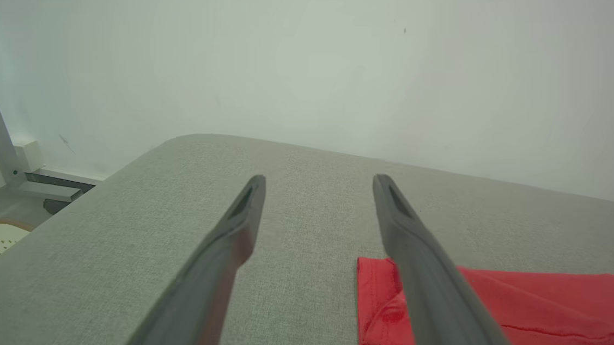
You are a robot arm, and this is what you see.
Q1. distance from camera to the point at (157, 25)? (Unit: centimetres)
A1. approximately 59.6 centimetres

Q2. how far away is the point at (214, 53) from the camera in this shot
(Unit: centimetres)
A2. approximately 60.9 centimetres

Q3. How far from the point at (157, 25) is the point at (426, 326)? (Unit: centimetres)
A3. approximately 74.6 centimetres

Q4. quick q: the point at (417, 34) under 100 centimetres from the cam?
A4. yes

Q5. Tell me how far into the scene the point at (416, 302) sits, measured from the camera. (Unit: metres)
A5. approximately 0.067 metres

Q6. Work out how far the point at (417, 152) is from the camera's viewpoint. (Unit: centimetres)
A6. approximately 66.7 centimetres

